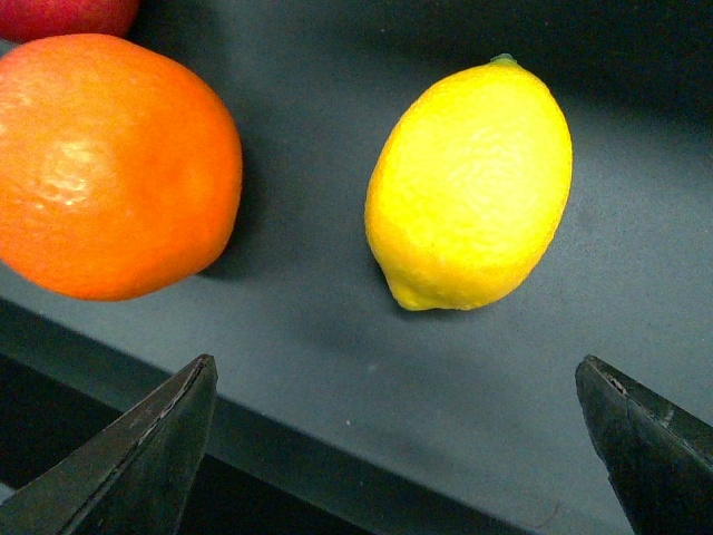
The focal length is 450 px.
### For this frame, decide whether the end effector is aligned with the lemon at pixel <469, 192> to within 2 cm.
No.

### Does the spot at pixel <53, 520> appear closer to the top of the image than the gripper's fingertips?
No.

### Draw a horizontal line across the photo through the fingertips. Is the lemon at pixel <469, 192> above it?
Yes.

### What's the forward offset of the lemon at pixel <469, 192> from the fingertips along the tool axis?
Looks like 0.047 m.

